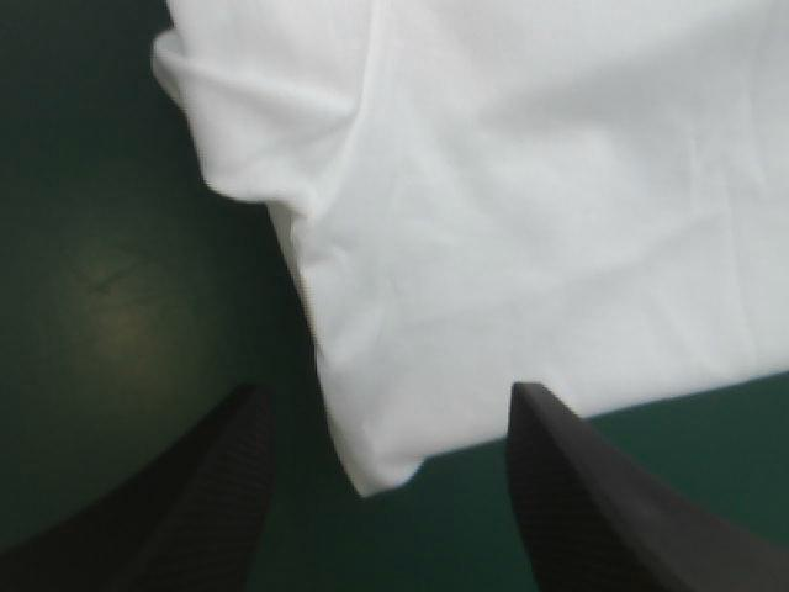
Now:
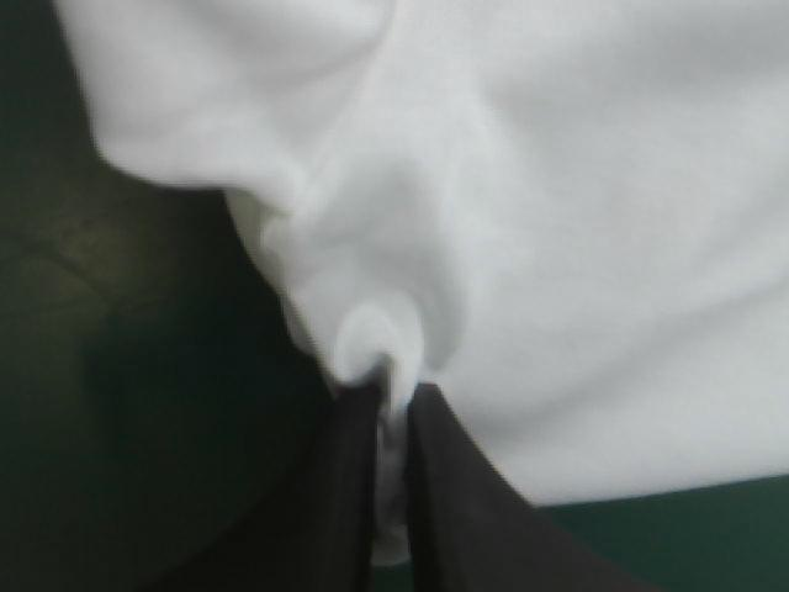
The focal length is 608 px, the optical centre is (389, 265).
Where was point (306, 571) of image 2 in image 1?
on the gripper
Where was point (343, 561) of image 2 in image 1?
on the gripper
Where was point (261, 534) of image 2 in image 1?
on the gripper
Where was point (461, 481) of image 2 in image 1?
on the gripper
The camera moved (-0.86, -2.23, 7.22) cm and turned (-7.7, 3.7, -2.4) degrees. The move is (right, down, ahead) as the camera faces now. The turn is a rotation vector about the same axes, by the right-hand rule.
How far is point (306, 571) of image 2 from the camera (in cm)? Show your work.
Same point in image 1: it moves with the camera, so can't triangulate
Estimated depth ~ 6.1 cm
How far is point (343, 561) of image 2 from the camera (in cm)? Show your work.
Same point in image 1: it moves with the camera, so can't triangulate
Estimated depth ~ 6.4 cm
